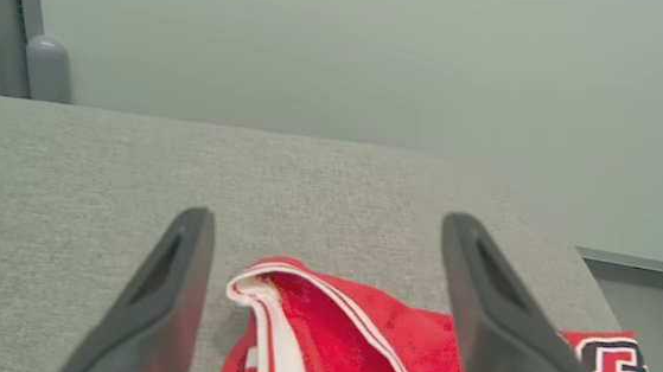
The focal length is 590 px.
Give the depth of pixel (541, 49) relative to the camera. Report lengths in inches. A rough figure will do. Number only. 24
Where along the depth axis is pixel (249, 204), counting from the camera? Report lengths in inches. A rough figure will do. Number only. 12
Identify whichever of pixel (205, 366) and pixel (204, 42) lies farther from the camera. pixel (204, 42)
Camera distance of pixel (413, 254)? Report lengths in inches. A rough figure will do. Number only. 12
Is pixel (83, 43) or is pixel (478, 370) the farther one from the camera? pixel (83, 43)
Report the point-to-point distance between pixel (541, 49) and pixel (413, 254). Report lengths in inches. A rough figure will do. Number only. 16
